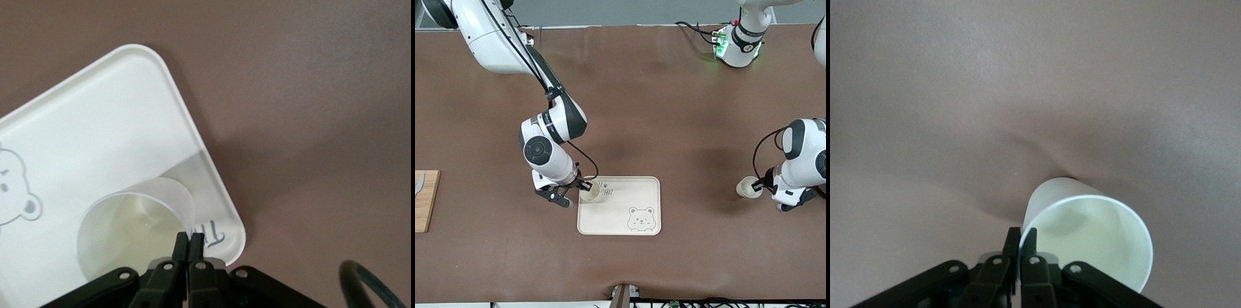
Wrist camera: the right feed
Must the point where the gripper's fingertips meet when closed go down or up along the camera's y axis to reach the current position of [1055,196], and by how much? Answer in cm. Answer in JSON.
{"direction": "up", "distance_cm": 3.8}

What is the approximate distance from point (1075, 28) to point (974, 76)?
3.40 inches

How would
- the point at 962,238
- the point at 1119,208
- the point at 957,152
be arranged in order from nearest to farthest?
the point at 1119,208
the point at 957,152
the point at 962,238

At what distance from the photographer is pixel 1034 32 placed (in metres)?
0.189

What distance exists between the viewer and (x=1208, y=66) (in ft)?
0.623

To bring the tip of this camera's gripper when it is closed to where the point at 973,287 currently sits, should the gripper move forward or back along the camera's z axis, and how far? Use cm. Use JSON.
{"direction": "back", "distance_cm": 7.3}

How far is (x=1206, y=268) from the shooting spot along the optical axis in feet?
0.771

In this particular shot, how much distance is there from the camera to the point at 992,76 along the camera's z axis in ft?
0.652

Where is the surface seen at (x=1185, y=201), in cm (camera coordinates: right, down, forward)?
(13.1, 3.9, 21.9)

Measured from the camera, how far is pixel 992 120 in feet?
0.681

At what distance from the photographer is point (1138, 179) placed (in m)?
0.215

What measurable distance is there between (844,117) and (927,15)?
0.369ft

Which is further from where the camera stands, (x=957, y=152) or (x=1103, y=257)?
(x=957, y=152)

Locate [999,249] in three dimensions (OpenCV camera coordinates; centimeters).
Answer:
(-3.6, 9.0, 23.9)

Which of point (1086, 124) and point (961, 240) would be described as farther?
point (961, 240)

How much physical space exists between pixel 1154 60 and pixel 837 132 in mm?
271

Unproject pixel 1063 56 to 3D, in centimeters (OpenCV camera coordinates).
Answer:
(2.0, -7.8, 19.3)

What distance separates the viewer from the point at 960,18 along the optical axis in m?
0.188

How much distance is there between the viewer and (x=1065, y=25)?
0.613ft

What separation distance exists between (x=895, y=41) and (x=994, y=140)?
0.110 meters

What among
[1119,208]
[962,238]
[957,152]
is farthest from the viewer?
[962,238]

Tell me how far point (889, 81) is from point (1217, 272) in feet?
1.122

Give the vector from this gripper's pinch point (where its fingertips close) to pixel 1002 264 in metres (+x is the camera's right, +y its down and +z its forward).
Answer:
(-0.006, -0.012, -0.049)

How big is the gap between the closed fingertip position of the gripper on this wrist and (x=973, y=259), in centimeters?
10.2

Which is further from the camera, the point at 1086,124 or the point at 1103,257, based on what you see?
the point at 1086,124

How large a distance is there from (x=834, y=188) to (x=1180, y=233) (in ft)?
1.061

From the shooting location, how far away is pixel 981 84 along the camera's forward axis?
201mm
